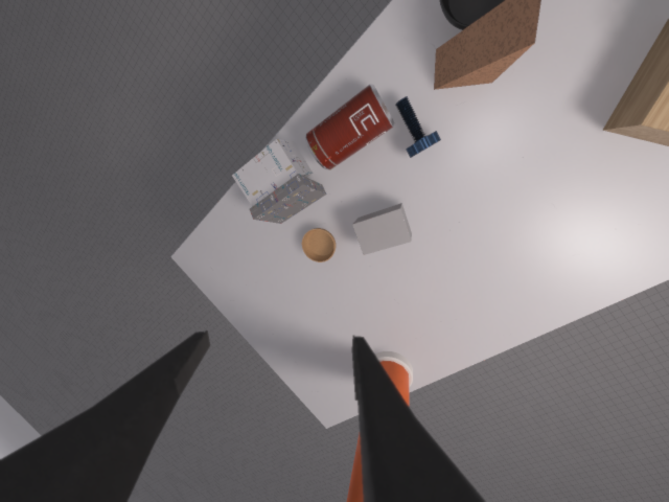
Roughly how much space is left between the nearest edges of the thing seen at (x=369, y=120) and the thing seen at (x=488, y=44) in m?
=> 0.068 meters
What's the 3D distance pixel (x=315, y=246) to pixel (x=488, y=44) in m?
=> 0.373 meters
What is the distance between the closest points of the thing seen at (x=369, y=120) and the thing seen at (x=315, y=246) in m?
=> 0.104 meters
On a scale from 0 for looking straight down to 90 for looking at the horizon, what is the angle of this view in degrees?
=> 24 deg
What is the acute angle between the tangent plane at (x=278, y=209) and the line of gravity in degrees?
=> 22 deg
